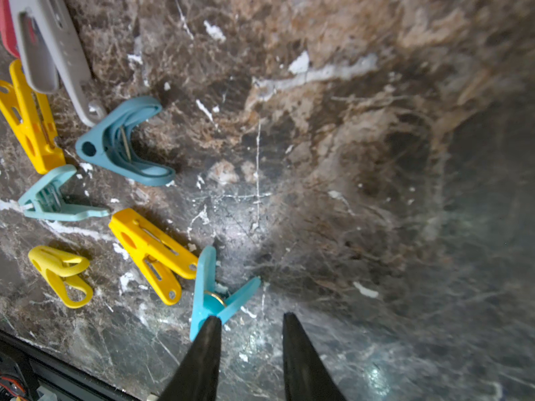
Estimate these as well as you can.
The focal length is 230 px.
Sweeping the gripper from the image's right edge toward its left edge, which object does it meet first, the marble or the teal clothespin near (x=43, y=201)?
the marble
If the two objects were actually the same size, which would look bigger in the image, the yellow peg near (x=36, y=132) or the marble?
the marble
If a portrait-mode effect kept the foreground crisp and blurred the background, which of the marble or the teal clothespin would end up blurrier?
the teal clothespin
Sweeping your eyes left to right across the picture, which one do you see second, the teal clothespin or the marble?
the marble
If the image were rotated 180 degrees, which side would the yellow peg be on, left or right?
right
